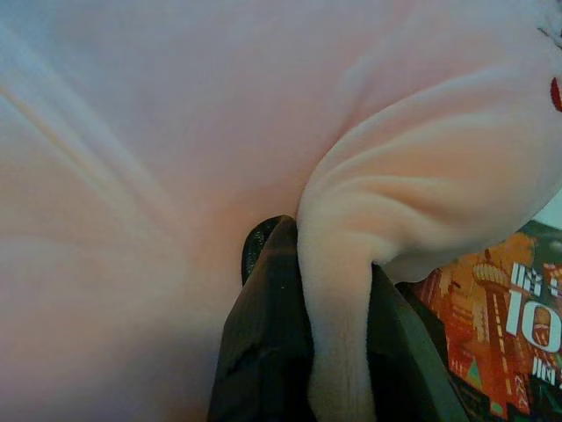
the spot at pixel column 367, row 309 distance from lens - 61 millimetres
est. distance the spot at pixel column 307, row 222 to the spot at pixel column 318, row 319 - 20 millimetres
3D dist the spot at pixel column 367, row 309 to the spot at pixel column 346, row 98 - 61 millimetres
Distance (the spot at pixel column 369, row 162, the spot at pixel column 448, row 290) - 87 millimetres
